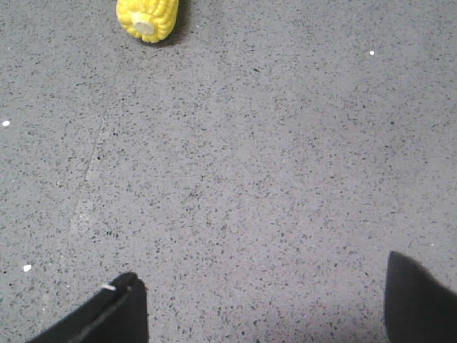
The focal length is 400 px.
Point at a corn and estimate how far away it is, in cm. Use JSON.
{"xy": [149, 20], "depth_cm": 35.1}
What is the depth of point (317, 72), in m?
0.361
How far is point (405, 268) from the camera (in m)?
0.108
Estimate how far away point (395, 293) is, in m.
0.109
